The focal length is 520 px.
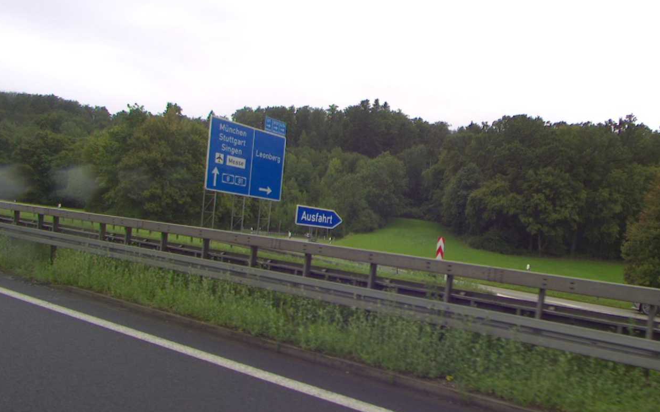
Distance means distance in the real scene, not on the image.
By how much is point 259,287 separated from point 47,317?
10.0ft

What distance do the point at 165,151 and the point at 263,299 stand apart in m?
43.5

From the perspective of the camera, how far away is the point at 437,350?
21.6 ft

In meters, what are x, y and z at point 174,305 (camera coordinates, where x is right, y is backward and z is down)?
(-2.75, -9.56, 1.73)

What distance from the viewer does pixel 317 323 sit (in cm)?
808

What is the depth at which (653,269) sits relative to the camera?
2453 cm

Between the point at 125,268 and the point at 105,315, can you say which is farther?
the point at 125,268

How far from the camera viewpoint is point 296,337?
764cm

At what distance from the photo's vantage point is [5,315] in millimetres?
7845

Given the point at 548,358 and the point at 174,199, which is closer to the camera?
the point at 548,358

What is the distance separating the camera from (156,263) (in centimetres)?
1062

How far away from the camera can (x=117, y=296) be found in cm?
1042

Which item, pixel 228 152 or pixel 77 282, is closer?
pixel 77 282

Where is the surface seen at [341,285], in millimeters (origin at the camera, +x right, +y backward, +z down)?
(186, -7895, 1169)

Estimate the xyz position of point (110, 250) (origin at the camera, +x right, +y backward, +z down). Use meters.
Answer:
(-4.64, -11.70, 0.95)

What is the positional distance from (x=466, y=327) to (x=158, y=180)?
152 ft

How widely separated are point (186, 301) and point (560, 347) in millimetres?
6376

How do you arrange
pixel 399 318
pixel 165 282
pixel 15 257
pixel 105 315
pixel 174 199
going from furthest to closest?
pixel 174 199 > pixel 15 257 > pixel 165 282 > pixel 105 315 > pixel 399 318

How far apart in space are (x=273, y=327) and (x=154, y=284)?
343 cm

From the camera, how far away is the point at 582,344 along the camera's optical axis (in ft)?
18.9

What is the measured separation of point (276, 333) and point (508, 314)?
134 inches

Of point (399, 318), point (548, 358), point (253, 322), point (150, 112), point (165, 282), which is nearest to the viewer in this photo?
point (548, 358)

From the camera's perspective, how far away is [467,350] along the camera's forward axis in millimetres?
6161
